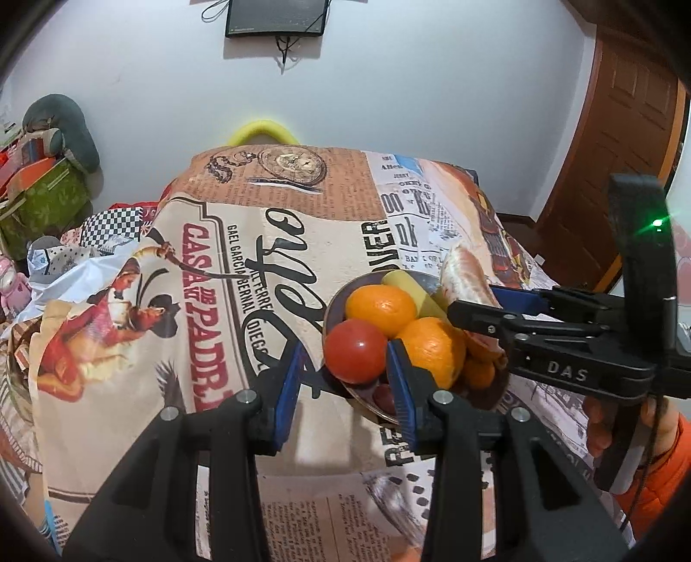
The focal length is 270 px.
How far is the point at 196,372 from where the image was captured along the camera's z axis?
7.37 inches

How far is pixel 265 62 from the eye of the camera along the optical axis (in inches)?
31.24

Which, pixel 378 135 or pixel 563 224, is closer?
pixel 378 135

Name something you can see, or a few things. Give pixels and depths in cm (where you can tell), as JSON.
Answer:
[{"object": "wooden door", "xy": [626, 151]}, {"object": "yellow fruit", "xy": [415, 294]}, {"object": "newspaper-print cloth", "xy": [241, 269], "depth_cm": 29.1}, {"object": "dark plate", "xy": [497, 391], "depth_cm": 20.0}, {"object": "red tomato", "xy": [355, 350], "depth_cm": 17.4}, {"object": "grey cushion", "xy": [64, 126]}]

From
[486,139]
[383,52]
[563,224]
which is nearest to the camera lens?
[383,52]

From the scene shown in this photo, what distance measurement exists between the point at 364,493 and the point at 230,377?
14.1 cm

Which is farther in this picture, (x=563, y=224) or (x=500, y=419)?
(x=563, y=224)

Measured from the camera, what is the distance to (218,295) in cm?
26.2

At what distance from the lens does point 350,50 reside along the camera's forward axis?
2.738ft

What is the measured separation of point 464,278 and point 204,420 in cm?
18.0

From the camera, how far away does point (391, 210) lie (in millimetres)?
413

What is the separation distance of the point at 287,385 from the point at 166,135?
131.1 cm

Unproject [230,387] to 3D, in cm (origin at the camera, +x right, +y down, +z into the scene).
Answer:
(-9.5, 8.9, 19.0)

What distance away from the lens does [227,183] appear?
0.363 metres

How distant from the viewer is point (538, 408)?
0.674 ft

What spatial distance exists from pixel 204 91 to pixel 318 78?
1.640 feet

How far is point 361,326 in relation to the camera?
186mm

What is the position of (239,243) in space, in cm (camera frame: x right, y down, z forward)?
(-13.5, -4.5, 31.7)
